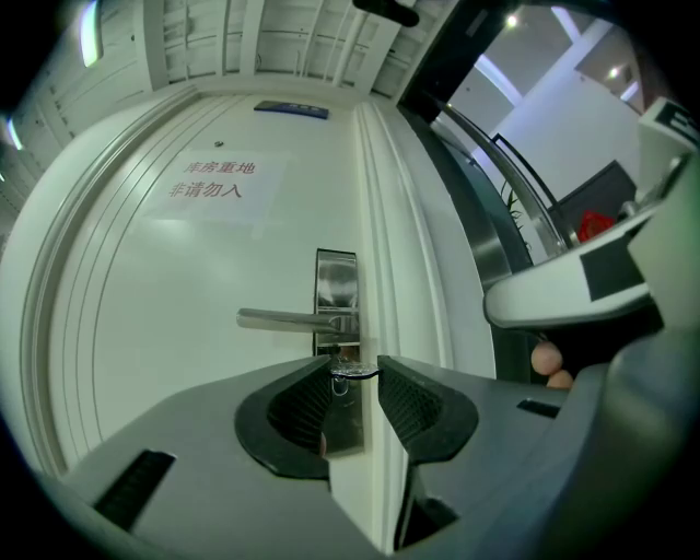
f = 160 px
30cm: is the spot at [455, 223] farther than that from the camera?
yes
Need to know the nearer one: the lock plate seen at [337, 286] or the handle seen at [286, 321]. Tell me briefly.
Looks like the handle.
How far away does the spot at [405, 399] sit from the point where this was shot, in cm? Tell me briefly.
About 8.3cm from the camera.
Estimate the camera's range to the spot at [338, 226]. In cm, please. Tell me briefly.
That's 29.8cm.
I'm wondering how far the spot at [336, 219] is from the lock plate seen at [337, 286]. In cm, please. Tell me briefly.
13.6cm
depth of the spot at [466, 283]
In cm, please. Tell me briefly.
Depth: 32.0cm.
camera to the spot at [364, 334] distance pls
In cm, please. Tell me briefly.
The depth is 23.5cm.
What's the range from the camera to the spot at [336, 219], in cm? Tell me briefly.
Maybe 30.3cm.
